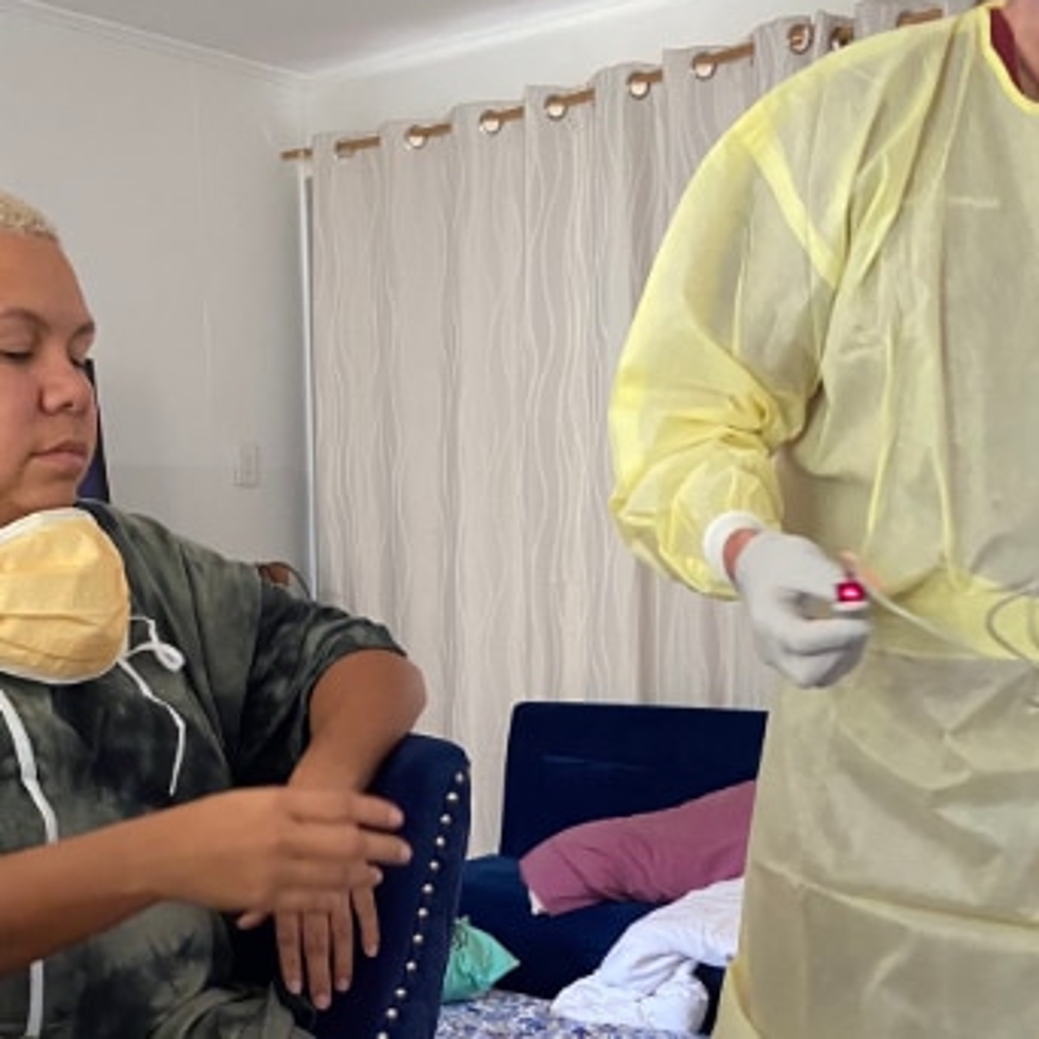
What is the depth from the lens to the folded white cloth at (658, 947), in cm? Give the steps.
Opposite edges: (590, 1025), (743, 879)
Physical span parallel to the image plane ≈ 32.3 cm
Span in pixels = √((743 − 590)² + (1025 − 879)²) = 211 px
Focal length ≈ 1490 px
Distance from the camera = focal length × physical span / span in pixels = 1490 × 32.3 / 211 = 228.1 cm
